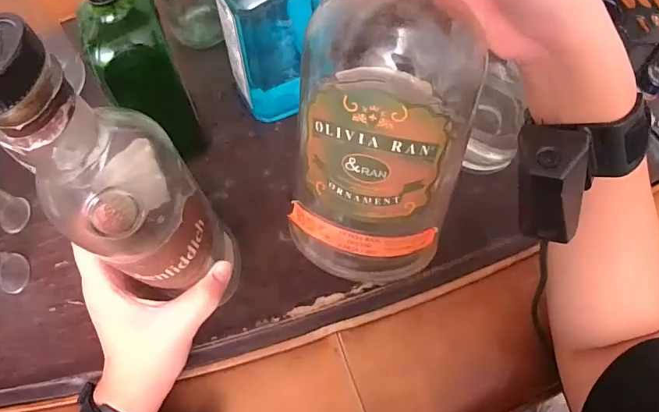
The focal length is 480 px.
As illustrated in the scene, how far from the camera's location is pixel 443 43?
20.6cm

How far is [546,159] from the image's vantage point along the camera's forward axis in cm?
19.0

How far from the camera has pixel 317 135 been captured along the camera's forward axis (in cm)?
22.3

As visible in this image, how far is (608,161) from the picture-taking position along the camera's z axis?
8.49 inches

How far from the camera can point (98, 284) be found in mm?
288

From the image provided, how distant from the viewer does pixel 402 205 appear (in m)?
0.225

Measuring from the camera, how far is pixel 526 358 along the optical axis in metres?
0.375

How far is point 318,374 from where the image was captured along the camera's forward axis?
1.227 feet

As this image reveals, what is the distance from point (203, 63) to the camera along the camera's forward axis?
1.647 ft
